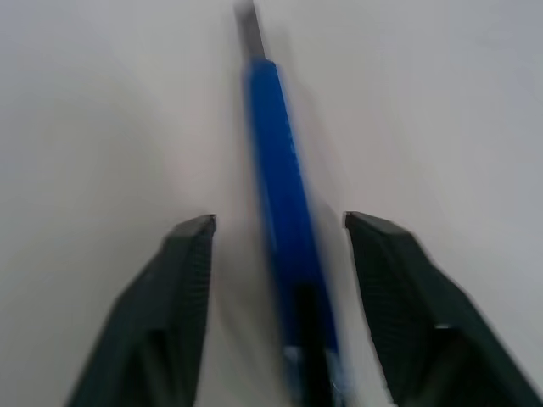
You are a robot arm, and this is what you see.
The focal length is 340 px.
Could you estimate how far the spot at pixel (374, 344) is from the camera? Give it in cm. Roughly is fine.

8

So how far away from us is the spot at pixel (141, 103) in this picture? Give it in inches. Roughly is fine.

5

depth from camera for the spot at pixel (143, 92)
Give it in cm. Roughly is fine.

12

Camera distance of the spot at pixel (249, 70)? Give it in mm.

108

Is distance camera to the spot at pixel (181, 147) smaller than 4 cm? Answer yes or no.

no

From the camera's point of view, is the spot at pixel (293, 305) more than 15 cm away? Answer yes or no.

no

